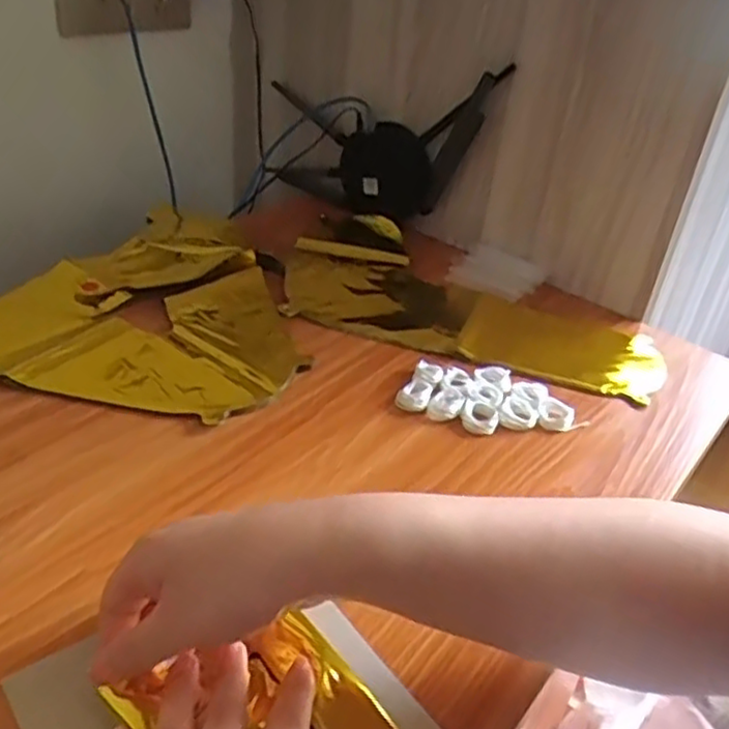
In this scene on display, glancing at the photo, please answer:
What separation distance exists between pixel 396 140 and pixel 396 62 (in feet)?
0.266

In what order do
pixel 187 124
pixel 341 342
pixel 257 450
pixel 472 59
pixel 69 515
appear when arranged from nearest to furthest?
1. pixel 69 515
2. pixel 257 450
3. pixel 341 342
4. pixel 472 59
5. pixel 187 124

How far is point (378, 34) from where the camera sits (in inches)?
31.59

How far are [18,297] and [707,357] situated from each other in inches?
25.10

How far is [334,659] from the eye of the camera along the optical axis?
14.83 inches

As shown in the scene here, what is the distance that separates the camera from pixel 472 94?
727 millimetres

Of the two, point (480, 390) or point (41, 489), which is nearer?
point (41, 489)

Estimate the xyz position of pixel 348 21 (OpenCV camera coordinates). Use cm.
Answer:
(-1.8, -38.8, 82.0)

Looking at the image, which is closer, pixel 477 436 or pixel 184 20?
pixel 477 436

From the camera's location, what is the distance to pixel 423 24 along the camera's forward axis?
762 millimetres

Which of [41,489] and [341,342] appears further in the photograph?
[341,342]

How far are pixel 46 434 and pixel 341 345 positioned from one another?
0.815 ft

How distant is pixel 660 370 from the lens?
649 millimetres

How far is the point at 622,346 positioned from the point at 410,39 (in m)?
0.393

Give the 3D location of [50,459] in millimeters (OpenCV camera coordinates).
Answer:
(-211, 64, 488)

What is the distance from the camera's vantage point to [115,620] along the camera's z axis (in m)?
0.358

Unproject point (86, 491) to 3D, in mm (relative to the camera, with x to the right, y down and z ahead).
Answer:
(-177, 81, 463)

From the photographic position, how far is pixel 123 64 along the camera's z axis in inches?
30.38

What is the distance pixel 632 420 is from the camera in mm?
596

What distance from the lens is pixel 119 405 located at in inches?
21.20

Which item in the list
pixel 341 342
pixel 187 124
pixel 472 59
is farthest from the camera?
pixel 187 124

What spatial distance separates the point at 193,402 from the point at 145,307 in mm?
145

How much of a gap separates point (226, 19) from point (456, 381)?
1.868 feet
